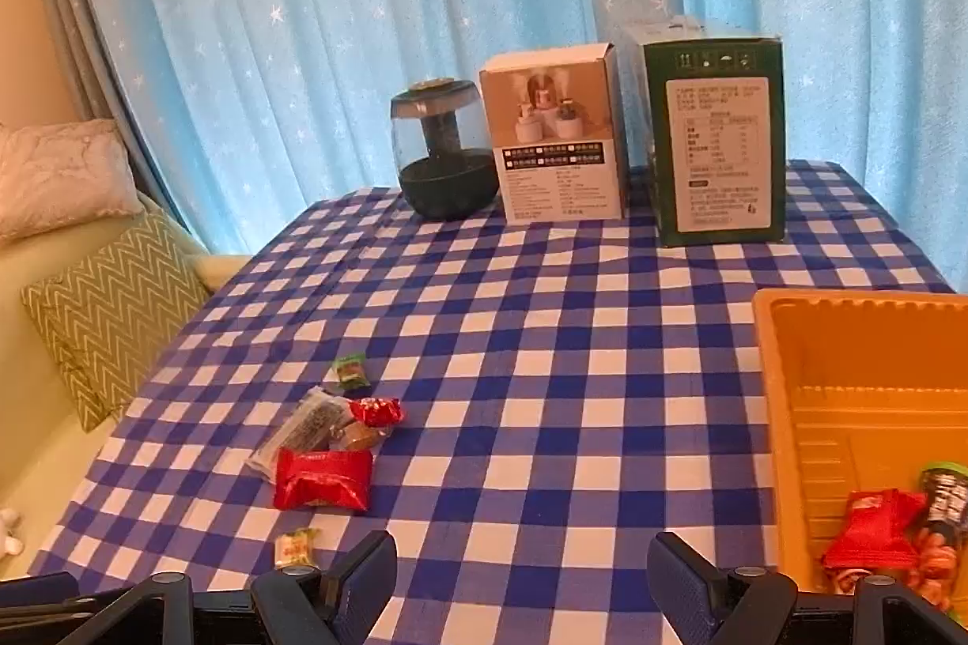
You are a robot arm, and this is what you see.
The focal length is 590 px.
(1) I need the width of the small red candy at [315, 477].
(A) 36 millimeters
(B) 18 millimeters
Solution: (A) 36 millimeters
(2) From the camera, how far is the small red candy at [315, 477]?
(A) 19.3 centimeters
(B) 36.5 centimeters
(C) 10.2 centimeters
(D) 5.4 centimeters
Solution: (B) 36.5 centimeters
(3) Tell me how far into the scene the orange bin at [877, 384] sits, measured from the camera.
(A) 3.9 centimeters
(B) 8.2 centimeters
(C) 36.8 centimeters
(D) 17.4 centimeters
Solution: (C) 36.8 centimeters
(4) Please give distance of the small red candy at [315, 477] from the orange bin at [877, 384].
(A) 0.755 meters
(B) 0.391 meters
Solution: (B) 0.391 meters
